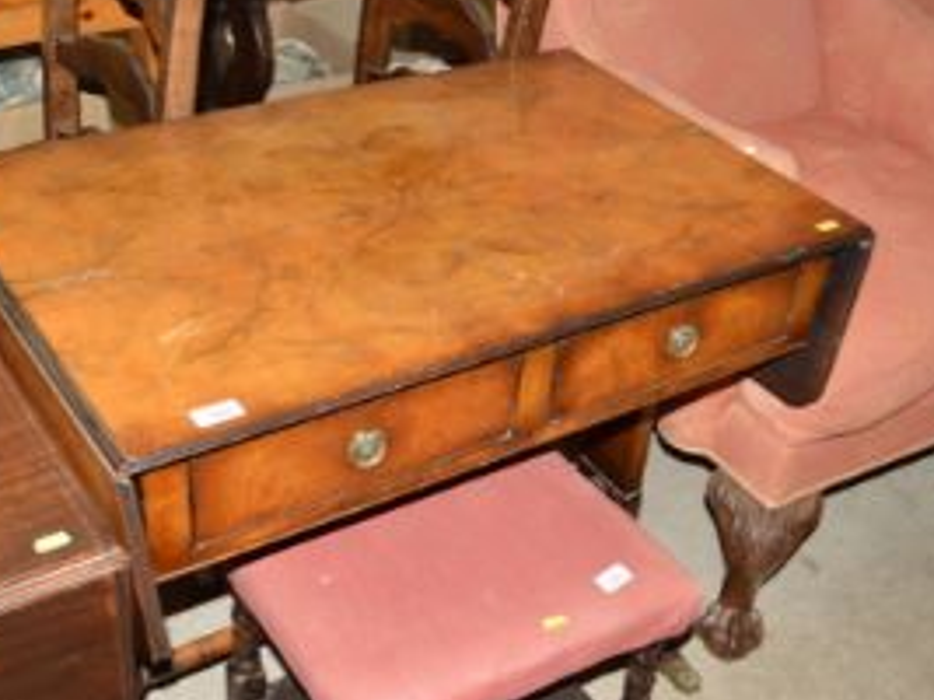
What's the distance from my viewpoint to the pink upholstered stool located at <453, 673>, in m?
Answer: 1.46 metres.
how about the walnut sofa table located at <383, 299>, is it farther than 1 metre from the camera
Answer: Yes.
How far into the scene is point <222, 355>, counting from the camera, in m?
Answer: 1.30 metres.
